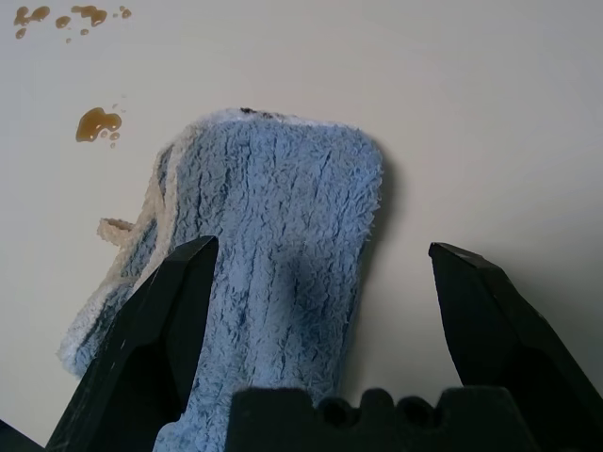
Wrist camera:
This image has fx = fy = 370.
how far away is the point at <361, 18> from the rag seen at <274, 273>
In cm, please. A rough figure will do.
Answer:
~14 cm
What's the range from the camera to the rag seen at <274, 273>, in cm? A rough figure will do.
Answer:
~16 cm
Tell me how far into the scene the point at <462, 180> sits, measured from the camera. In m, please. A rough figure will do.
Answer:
~0.15 m
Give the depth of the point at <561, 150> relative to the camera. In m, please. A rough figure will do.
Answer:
~0.14 m
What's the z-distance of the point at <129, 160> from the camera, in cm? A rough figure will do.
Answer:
~23 cm
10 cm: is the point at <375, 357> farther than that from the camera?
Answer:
yes
